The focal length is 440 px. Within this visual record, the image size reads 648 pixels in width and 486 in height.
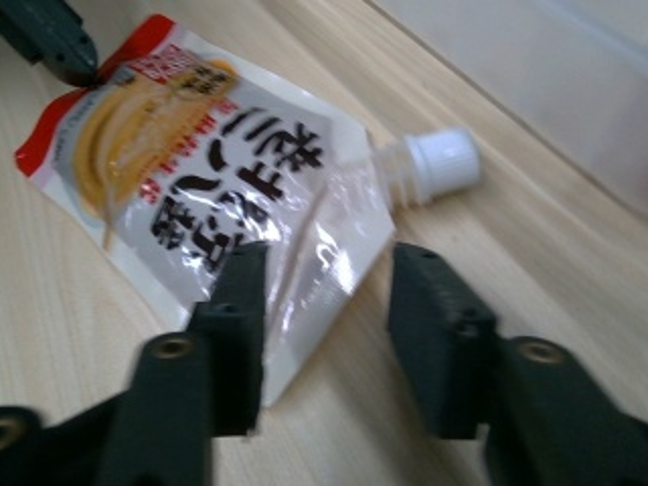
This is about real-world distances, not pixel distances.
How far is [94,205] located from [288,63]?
0.093 metres

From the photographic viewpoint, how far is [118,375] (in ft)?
0.449

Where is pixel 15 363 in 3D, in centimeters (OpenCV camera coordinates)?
(-11.1, 4.3, 14.8)

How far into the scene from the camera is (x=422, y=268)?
88 mm

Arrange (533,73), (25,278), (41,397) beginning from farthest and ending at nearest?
(25,278) > (41,397) > (533,73)

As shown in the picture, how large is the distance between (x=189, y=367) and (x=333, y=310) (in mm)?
69

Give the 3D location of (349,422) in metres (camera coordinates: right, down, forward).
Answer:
(0.006, 0.047, 0.117)

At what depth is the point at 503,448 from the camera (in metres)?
0.069

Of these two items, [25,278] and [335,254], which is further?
[25,278]

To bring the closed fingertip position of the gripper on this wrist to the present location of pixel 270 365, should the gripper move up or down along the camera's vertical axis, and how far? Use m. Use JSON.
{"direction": "down", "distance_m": 0.029}

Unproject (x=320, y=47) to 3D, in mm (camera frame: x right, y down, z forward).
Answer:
(-2, -77, 174)

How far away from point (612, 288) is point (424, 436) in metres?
0.060

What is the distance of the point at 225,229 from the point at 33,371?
8.8cm

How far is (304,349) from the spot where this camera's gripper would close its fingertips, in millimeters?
28

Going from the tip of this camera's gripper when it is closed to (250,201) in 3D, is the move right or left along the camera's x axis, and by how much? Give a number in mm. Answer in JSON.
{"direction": "left", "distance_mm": 21}

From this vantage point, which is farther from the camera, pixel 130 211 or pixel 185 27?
pixel 185 27

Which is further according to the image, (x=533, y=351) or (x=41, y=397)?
(x=41, y=397)

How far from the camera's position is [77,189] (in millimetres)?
160

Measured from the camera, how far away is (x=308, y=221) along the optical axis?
0.426 feet

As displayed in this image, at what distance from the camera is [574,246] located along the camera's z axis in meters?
0.123

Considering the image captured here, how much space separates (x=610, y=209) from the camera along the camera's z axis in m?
0.125

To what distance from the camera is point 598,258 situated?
121mm

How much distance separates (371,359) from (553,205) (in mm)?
67

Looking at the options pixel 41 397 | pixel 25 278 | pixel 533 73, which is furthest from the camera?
pixel 25 278

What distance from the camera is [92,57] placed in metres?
0.169

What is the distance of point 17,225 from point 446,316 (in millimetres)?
181

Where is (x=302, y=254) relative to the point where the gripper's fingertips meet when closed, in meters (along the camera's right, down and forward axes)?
(-0.005, -0.003, 0.015)
